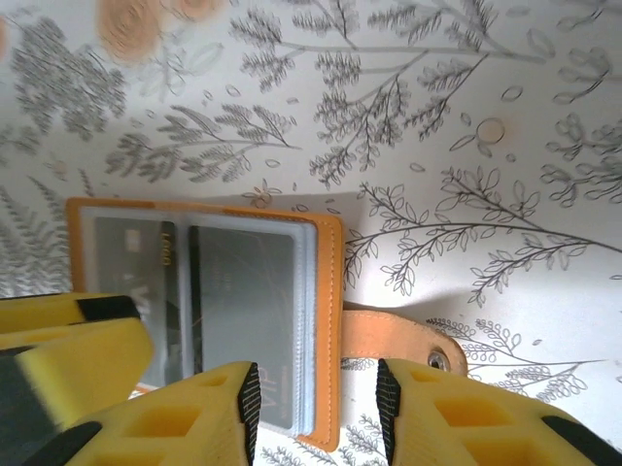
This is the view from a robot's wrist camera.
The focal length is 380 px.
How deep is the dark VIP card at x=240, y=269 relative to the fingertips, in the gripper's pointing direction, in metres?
0.072 m

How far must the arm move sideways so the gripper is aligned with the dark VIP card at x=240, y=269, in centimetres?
left by 3.2 cm

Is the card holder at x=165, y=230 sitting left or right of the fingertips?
left

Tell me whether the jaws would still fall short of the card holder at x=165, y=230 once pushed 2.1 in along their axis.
yes

